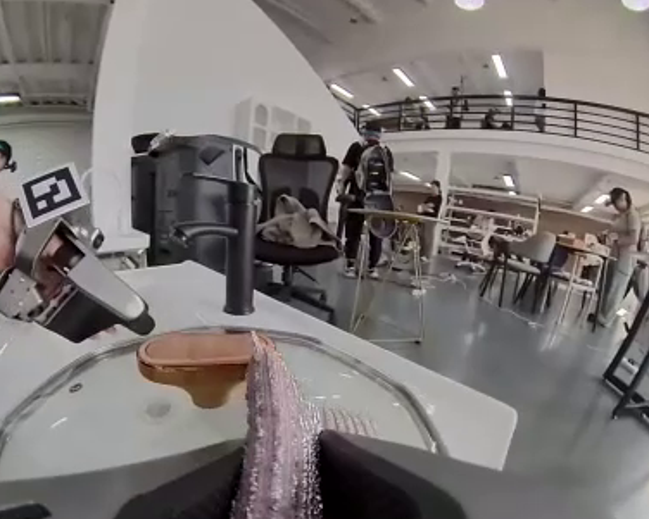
In three-dimensional space, how far apart are the spot at [247, 152] and the spot at [247, 125]?
1. 135.9 centimetres
2. 69.1 centimetres

1.

is the camera less than 60 centimetres away from the spot at [530, 366]
1. Yes
2. No

2.

Given 500 centimetres, is the spot at [247, 125] nearer the camera than that?
1. Yes
2. No

1.

Can you tell how far the spot at [515, 306] is from the camera?
1. 114.4 centimetres
2. 230.7 centimetres
3. 56.8 centimetres
4. 465.2 centimetres

2.

Length of the straight line joining the spot at [515, 306] and the spot at [492, 452]?
1. 422.8 centimetres
2. 283.5 centimetres
3. 190.1 centimetres

2.

Is the spot at [432, 376] nearer the camera than the spot at [492, 452] is?
1. No
2. Yes

1.

Does the gap between the lens and the spot at [202, 356] exceed 6 centimetres?
1. No
2. Yes

2.

is the spot at [247, 152] closer than 230 centimetres to the camera
1. Yes
2. No

1.

